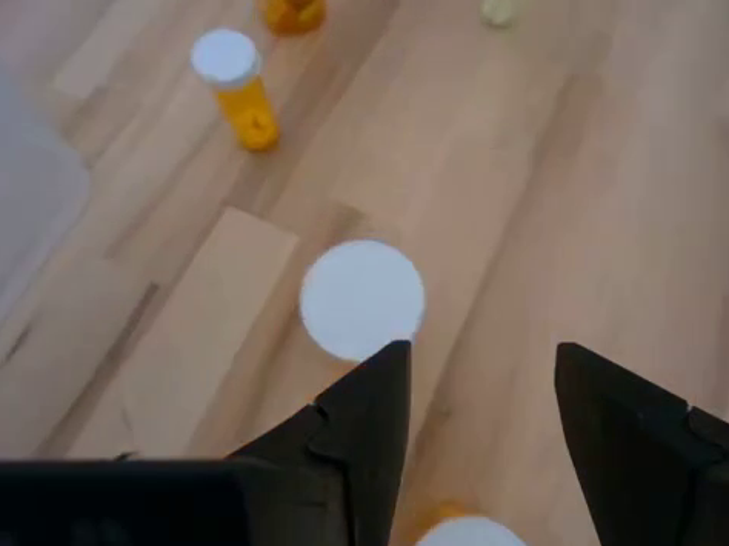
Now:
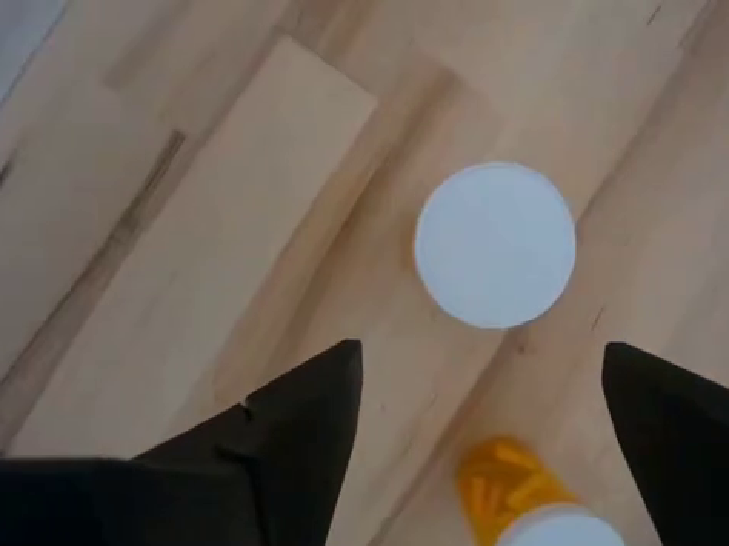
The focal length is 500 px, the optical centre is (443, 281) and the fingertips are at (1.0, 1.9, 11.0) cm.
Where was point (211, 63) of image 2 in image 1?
[177, 234]
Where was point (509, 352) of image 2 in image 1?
[436, 420]
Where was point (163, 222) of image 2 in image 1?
[140, 351]
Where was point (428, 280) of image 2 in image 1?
[324, 345]
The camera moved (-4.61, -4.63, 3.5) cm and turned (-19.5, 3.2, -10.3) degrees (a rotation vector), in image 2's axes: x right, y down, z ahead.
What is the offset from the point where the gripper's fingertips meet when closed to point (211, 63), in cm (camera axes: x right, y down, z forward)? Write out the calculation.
In image 1: (177, 234)
Lens distortion: small
With the camera's turn undone = (177, 234) rotated by (19.5, -3.2, 10.3) degrees = (137, -15)
Parallax in y = -15 - 63 = -78 px
Pixels from centre = -15 - 281 = -296 px
Depth = (focal length * move down - pixels from centre * move ahead) / parallax = (500 * (-4.63) - (-296) * 3.5) / (-78) = (-2315 - (-1036)) / (-78) = -1279 / (-78) = 16.4 cm
Right of the camera = (x - centre x) * depth / focal length = (211 - 443) * 16.4 / 500 = -7.6 cm
Down from the camera = (y - centre y) * depth / focal length = (63 - 281) * 16.4 / 500 = -7.2 cm
From the fingertips = (right, down, depth) - fingertips = (-7.6, -7.2, 16.4) - (1.0, 1.9, 11.0) = (-8.6, -9.1, 5.4) cm
Would closing now pinch that exact spot? no
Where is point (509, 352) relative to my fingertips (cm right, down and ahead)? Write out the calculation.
In image 1: (436, 420)
Lens distortion: small
With the camera's turn undone = (436, 420) rotated by (19.5, -3.2, 10.3) degrees = (400, 242)
Parallax in y = 242 - 352 = -110 px
Pixels from centre = 242 - 281 = -39 px
Depth = (focal length * move down - pixels from centre * move ahead) / parallax = (500 * (-4.63) - (-39) * 3.5) / (-110) = (-2315 - (-136.5)) / (-110) = -2178.5 / (-110) = 19.8 cm
Right of the camera = (x - centre x) * depth / focal length = (509 - 443) * 19.8 / 500 = 2.6 cm
Down from the camera = (y - centre y) * depth / focal length = (352 - 281) * 19.8 / 500 = 2.8 cm
From the fingertips = (right, down, depth) - fingertips = (2.6, 2.8, 19.8) - (1.0, 1.9, 11.0) = (1.6, 0.9, 8.8) cm
Would closing now pinch that exact spot? no
